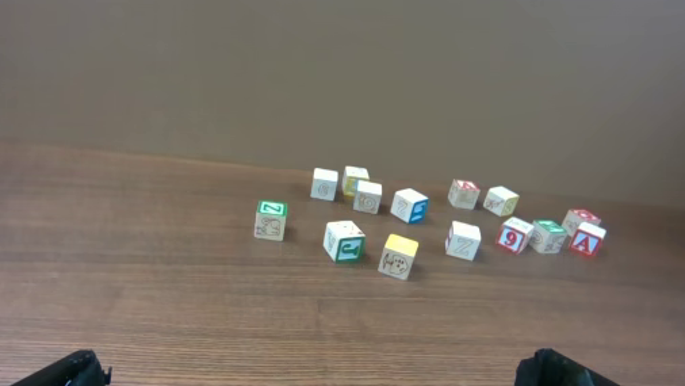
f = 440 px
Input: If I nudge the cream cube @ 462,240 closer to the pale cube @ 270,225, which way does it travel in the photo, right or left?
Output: Left
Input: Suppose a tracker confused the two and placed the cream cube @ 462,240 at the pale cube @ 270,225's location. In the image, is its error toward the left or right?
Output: Left
